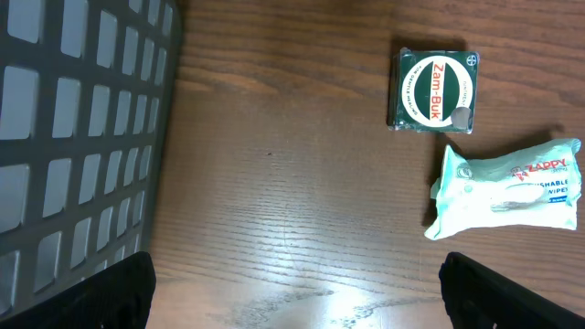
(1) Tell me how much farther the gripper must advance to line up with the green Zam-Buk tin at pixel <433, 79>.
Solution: 0.168 m
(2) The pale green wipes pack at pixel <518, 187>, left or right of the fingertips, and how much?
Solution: 0.172 m to the right
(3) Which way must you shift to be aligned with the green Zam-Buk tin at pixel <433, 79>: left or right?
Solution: Right
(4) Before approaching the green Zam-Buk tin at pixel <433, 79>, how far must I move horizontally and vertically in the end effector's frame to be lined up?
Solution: 0.109 m to the right / 0.031 m up
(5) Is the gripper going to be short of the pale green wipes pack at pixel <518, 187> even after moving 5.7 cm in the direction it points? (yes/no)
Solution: Yes
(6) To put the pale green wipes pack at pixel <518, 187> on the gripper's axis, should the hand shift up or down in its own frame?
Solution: Down
